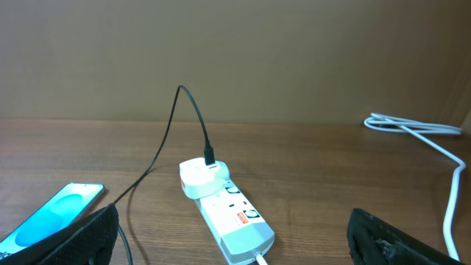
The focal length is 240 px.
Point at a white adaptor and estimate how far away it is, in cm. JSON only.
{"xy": [204, 179], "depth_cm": 33.3}
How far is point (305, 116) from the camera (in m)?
0.63
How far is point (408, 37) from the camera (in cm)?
52.3
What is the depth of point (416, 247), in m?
0.06
